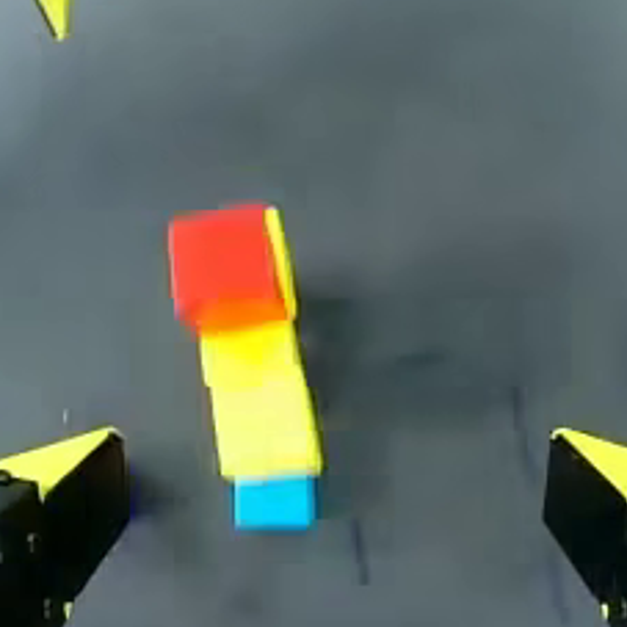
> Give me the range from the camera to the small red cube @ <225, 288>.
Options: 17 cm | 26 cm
17 cm
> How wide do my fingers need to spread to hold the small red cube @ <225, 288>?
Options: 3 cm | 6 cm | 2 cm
3 cm
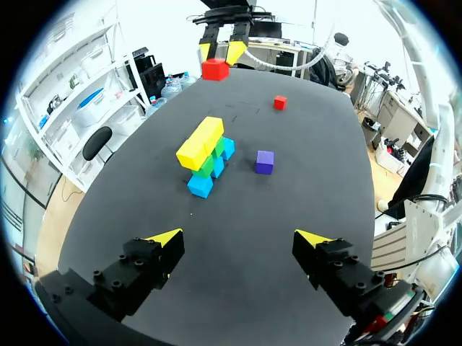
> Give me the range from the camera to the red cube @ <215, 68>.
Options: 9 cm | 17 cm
17 cm
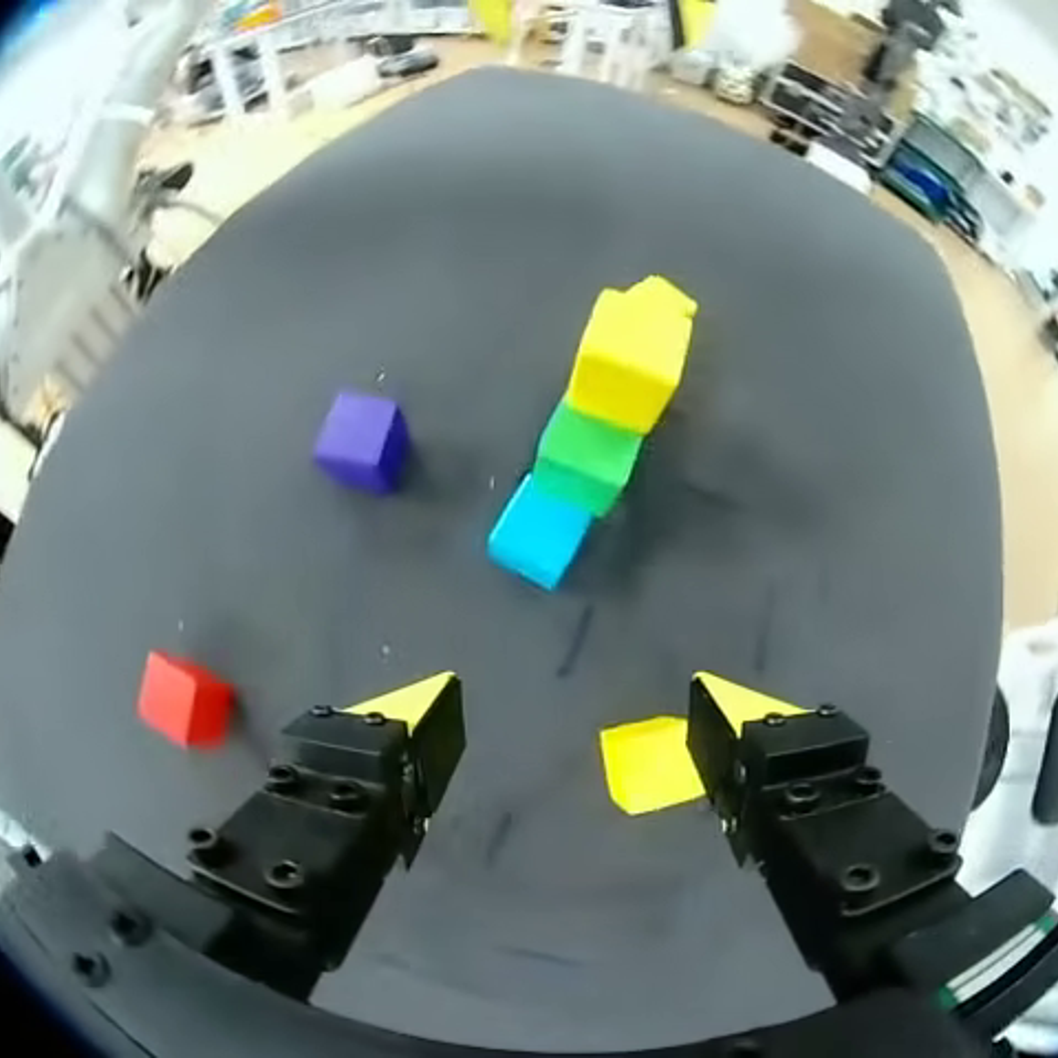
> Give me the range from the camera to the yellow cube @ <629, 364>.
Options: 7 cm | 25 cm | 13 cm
13 cm
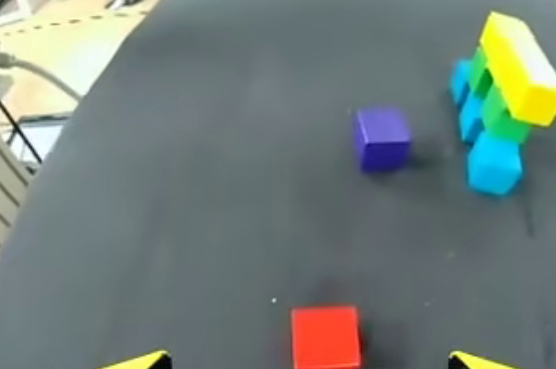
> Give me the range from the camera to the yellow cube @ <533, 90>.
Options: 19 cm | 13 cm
19 cm
